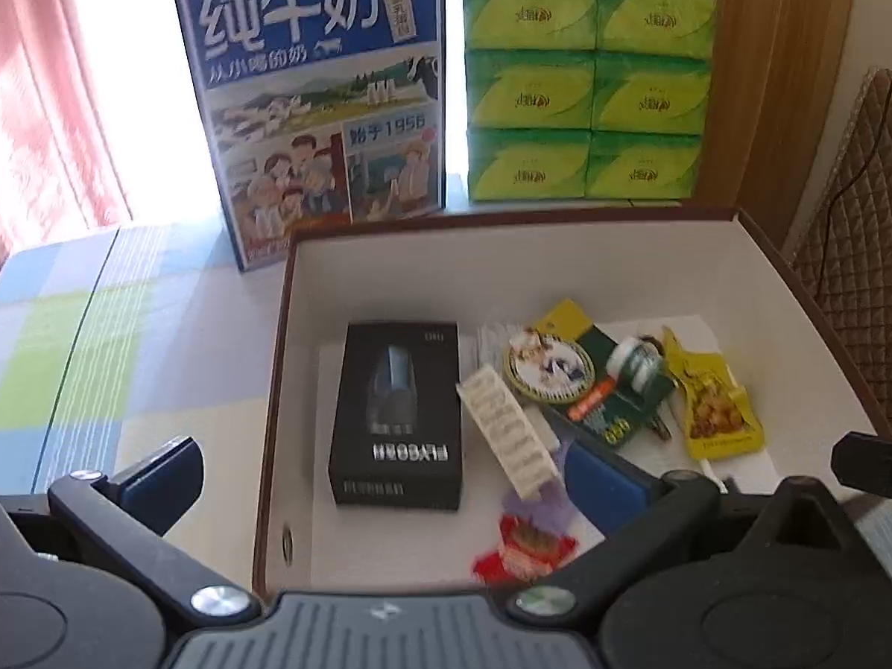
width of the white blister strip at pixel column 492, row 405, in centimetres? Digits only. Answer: 2.9
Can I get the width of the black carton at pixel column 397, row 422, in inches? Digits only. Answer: 3.1
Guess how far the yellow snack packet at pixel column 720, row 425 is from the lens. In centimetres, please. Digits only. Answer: 34.6
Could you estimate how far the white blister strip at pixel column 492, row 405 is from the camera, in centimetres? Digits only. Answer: 33.8
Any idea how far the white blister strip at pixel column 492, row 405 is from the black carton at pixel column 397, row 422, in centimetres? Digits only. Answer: 6.0
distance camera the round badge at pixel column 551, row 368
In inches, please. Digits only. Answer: 14.8
